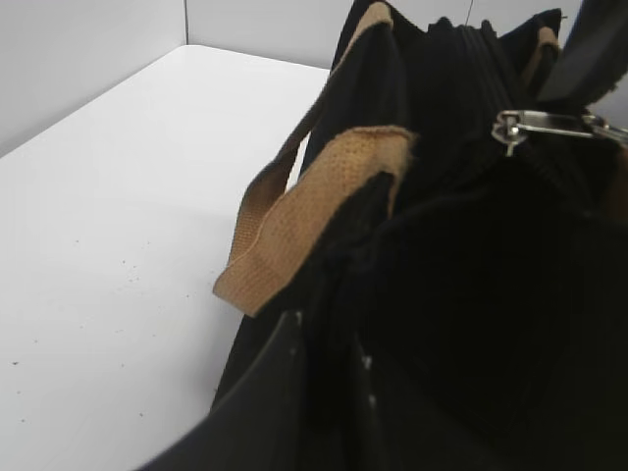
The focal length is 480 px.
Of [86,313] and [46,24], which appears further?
[46,24]

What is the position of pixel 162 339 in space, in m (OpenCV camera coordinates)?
(-0.075, 0.057, 0.234)

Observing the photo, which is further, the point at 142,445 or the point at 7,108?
the point at 7,108

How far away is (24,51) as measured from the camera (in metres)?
0.381

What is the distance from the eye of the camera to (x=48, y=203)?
1.001 feet

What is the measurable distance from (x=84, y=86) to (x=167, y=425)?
1.198 feet

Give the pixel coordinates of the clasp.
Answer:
(535, 122)

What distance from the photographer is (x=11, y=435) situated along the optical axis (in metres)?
0.187

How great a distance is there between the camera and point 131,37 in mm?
514

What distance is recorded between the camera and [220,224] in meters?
0.314

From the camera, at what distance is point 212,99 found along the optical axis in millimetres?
470

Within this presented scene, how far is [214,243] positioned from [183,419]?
0.117 meters

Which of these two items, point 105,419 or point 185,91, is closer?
point 105,419

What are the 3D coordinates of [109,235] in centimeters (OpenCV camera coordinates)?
(-12.4, 0.8, 28.9)

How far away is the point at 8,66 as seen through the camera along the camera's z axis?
1.207ft

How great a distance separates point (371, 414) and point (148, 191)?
28.9 centimetres

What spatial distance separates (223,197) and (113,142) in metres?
0.110

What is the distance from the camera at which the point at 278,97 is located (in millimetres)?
500
